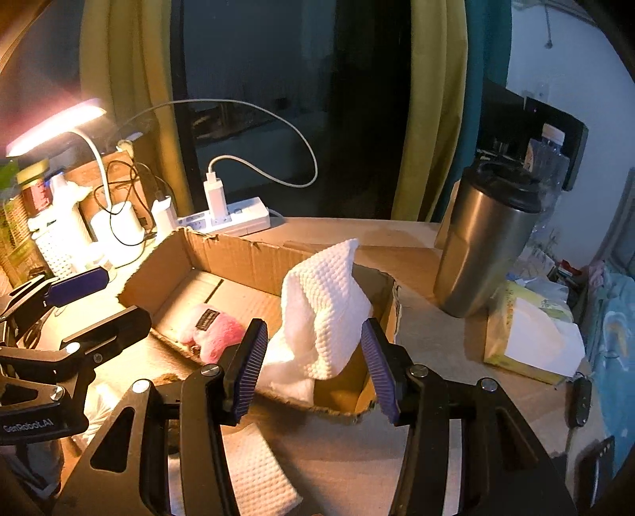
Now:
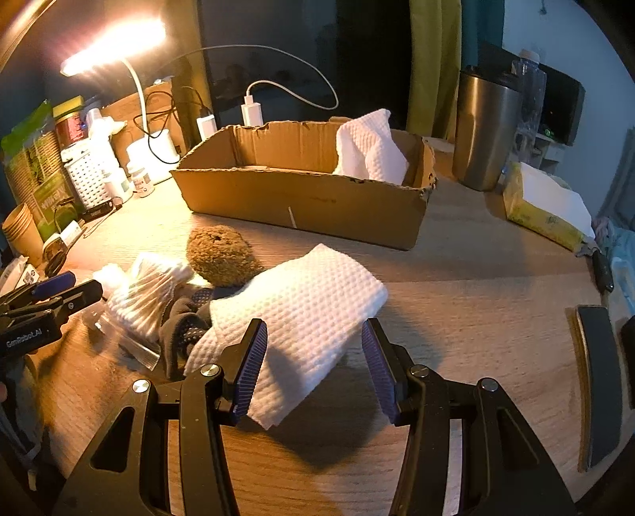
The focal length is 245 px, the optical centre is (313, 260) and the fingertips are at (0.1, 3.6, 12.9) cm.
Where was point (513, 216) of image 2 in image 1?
[490, 360]
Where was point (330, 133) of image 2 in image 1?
[283, 261]
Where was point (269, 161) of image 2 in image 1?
[223, 271]
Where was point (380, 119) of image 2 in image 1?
[339, 267]
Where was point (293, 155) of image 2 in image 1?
[246, 273]
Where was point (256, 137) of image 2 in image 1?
[208, 246]
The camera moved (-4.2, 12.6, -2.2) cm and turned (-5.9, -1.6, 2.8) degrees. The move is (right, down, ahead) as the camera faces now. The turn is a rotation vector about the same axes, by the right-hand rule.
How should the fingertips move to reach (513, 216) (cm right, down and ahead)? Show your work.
Match in image 1: (490, 360)
Lens distortion: too large to triangulate
Depth by eye ≈ 21.3 cm
Right of the camera ≈ 23.4 cm
Down from the camera ≈ -5.1 cm
From the fingertips = (right, down, depth) − fingertips = (23.4, -5.1, 21.3) − (0.1, 3.6, 12.9) = (23.3, -8.7, 8.4) cm
Would closing now pinch that exact spot? no
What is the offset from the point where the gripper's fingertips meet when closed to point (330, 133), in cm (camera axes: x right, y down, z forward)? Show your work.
Match in image 1: (283, 261)
Lens distortion: too large to triangulate
Depth by eye ≈ 26.1 cm
Right of the camera ≈ 2.0 cm
Down from the camera ≈ -14.9 cm
From the fingertips = (right, down, depth) − fingertips = (2.0, -14.9, 26.1) − (0.1, 3.6, 12.9) = (1.9, -18.5, 13.2) cm
Would closing now pinch that exact spot? no
